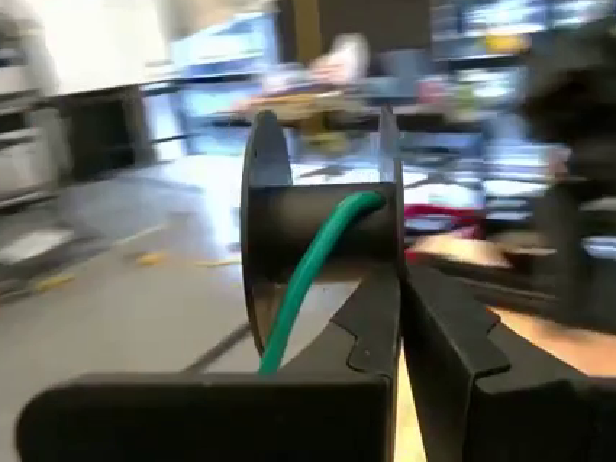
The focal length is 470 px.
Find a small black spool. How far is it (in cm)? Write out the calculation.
Position in the image: (286, 209)
Edges: (240, 232), (402, 226)
Apparent size = √((402 − 240)² + (232 − 226)²) = 162 px
Real size ≈ 4.1 cm
Depth = focal length × real size / apparent size = 470 × 4.1 / 162 = 11.9 cm
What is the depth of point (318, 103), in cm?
226.1
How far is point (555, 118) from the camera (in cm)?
24.6
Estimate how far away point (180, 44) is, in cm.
457.2
